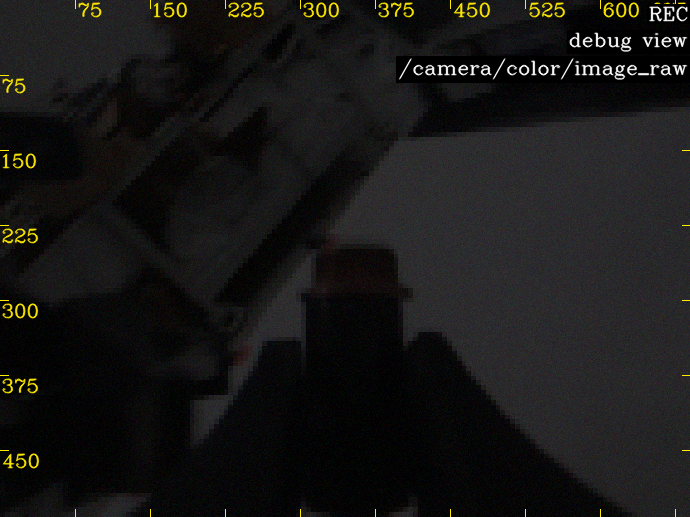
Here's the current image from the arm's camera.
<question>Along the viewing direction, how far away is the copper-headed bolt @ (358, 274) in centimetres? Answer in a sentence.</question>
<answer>I'd say 11.6 cm.</answer>
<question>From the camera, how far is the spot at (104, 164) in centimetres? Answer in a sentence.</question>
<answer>Its depth is about 196.6 cm.</answer>
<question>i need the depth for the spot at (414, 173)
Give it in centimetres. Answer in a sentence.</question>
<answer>Its depth is about 77.6 cm.</answer>
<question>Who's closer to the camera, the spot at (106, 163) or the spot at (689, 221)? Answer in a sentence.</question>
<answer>That would be the spot at (689, 221).</answer>
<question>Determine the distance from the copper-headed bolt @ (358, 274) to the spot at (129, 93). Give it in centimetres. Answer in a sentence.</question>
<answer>It's about 218.6 cm.</answer>
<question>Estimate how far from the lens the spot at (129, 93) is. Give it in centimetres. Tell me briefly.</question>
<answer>Approximately 213.3 cm.</answer>
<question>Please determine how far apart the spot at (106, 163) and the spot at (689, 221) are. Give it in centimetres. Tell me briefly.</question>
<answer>Roughly 176.2 cm in a straight line.</answer>
